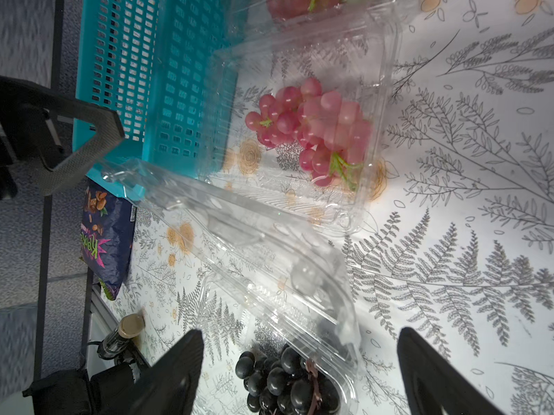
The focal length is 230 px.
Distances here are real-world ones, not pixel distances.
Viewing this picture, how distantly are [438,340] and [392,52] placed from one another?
0.210m

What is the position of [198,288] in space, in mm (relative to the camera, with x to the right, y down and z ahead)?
(-114, 112, 354)

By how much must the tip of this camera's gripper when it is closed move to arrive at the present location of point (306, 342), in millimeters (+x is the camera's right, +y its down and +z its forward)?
(22, 74, 135)

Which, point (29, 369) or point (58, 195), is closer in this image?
point (58, 195)

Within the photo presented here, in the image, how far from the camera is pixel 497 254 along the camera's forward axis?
0.454 feet

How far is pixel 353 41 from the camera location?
0.668 feet

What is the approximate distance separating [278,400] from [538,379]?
17.9 cm

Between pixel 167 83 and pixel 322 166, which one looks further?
pixel 167 83

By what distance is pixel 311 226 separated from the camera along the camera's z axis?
0.229 m

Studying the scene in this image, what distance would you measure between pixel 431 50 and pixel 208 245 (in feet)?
1.035

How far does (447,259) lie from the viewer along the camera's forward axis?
0.512 ft

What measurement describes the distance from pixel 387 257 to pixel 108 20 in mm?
489

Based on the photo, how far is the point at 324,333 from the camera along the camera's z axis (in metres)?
0.218

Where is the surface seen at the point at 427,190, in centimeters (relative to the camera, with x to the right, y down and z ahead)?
(11.3, -1.2, 16.5)

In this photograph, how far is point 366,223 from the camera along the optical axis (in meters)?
0.194

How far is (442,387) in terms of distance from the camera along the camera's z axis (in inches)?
2.53

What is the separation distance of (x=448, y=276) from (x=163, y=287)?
42.5cm

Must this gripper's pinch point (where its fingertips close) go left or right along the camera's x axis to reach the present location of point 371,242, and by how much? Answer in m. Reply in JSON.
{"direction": "right", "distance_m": 0.072}

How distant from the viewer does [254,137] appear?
283 millimetres

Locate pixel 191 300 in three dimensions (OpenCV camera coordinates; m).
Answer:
(-0.128, 0.132, 0.366)

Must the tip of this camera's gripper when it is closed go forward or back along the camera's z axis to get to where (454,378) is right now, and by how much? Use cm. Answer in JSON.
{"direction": "back", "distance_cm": 3.0}

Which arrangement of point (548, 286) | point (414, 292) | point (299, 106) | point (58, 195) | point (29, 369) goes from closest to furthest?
point (548, 286)
point (414, 292)
point (299, 106)
point (58, 195)
point (29, 369)

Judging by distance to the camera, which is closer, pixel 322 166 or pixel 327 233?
pixel 322 166

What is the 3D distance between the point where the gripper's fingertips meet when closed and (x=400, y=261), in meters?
0.121

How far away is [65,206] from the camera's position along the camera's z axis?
1.942ft

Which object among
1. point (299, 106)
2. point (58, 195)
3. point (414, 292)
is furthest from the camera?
point (58, 195)

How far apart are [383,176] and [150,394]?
0.609 feet
